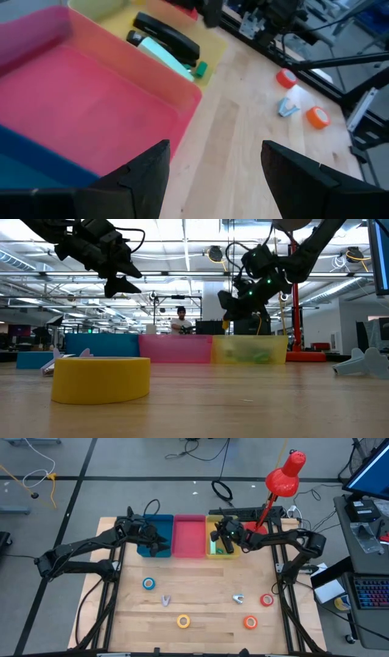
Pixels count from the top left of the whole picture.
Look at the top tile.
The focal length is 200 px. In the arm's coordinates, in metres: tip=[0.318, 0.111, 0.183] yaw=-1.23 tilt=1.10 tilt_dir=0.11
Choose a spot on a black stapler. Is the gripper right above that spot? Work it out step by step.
Black stapler: at (166, 35)
Where the gripper would land: (141, 218)
Gap right in the image ≈ -0.021 m, ignoring height (the point only appears right of the landing spot because of the viewpoint)
Gap up in the image ≈ 0.310 m
Image right, in the arm's axes = (cos(yaw), sin(yaw)) = (cos(-1.23), sin(-1.23)) = (0.334, -0.942)
Image up, in the arm's axes = (-sin(yaw), cos(yaw)) = (0.942, 0.334)
Move = gap right * image right + gap up * image up = -0.021 * (0.334, -0.942) + 0.310 * (0.942, 0.334) = (0.285, 0.123) m
Target = tip + move = (0.318, 0.111) + (0.285, 0.123) = (0.603, 0.234) m
Length of the move = sqrt(0.285^2 + 0.123^2) = 0.310 m
Lined up (within 0.02 m)? 0.310 >= 0.02, so no
